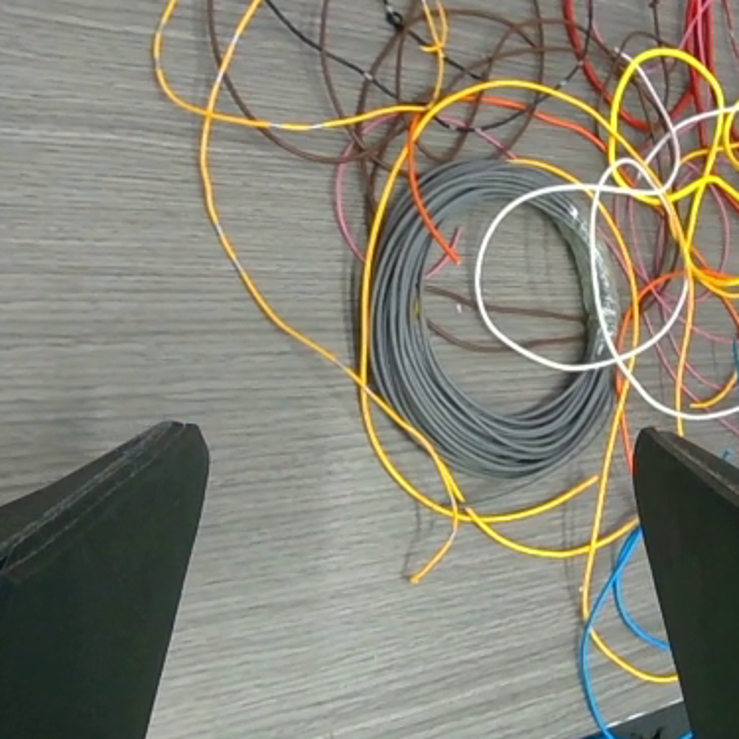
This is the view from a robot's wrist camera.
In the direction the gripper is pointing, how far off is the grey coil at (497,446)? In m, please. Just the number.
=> 0.077
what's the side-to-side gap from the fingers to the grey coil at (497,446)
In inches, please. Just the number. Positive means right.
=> +1.1
